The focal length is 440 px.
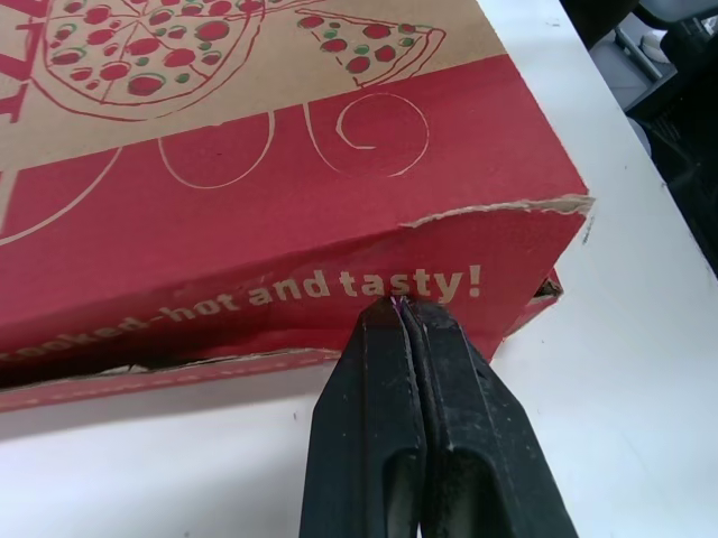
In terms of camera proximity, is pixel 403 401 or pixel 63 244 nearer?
pixel 403 401

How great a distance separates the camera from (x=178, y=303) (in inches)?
3.94

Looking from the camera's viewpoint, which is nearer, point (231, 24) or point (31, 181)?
point (31, 181)

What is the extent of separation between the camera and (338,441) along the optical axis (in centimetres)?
6.1

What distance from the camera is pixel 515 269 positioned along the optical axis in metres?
0.10

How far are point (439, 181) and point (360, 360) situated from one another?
0.04 metres

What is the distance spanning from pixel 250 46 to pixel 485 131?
3.10 inches

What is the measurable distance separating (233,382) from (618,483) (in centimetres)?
12.5

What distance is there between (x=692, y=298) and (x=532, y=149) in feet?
0.40

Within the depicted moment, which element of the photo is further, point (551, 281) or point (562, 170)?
point (551, 281)

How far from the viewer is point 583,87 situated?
0.23 meters

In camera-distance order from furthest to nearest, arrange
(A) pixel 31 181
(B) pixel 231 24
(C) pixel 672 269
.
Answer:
1. (C) pixel 672 269
2. (B) pixel 231 24
3. (A) pixel 31 181

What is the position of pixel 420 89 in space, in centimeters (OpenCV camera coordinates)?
(1.5, -4.6, 11.2)

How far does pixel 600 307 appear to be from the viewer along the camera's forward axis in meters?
0.17

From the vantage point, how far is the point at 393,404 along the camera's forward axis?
6.3 cm

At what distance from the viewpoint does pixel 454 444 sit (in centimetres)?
5.8

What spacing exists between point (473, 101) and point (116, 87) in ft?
0.34

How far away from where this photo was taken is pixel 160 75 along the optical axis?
0.428 ft

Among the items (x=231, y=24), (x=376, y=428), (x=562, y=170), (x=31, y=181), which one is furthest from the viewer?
(x=231, y=24)

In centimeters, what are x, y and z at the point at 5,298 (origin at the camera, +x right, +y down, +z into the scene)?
(-7.9, 0.6, 9.6)

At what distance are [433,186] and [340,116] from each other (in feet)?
0.11

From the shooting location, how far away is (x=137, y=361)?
116 millimetres

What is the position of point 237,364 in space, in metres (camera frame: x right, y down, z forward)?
(-0.035, 0.027, 0.126)
